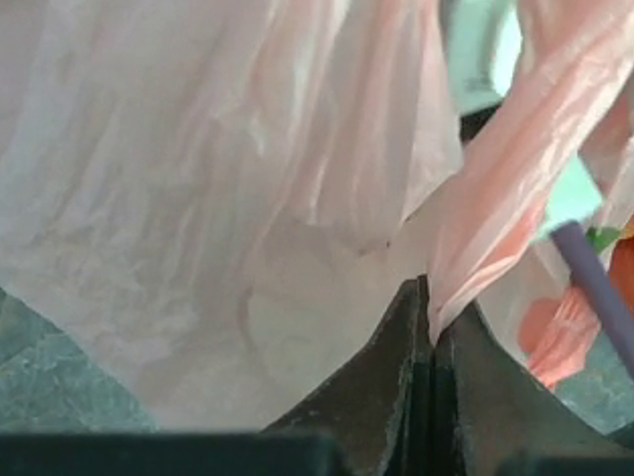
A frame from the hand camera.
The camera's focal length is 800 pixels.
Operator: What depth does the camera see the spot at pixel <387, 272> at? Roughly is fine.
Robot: Its depth is about 0.14 m.
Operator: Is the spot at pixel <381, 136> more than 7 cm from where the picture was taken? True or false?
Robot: true
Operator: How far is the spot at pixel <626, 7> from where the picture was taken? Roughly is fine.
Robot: Maybe 0.11 m.
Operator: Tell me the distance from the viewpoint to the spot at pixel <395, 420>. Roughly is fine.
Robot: Somewhere near 0.08 m.
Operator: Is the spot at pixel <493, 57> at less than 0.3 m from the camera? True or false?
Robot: true
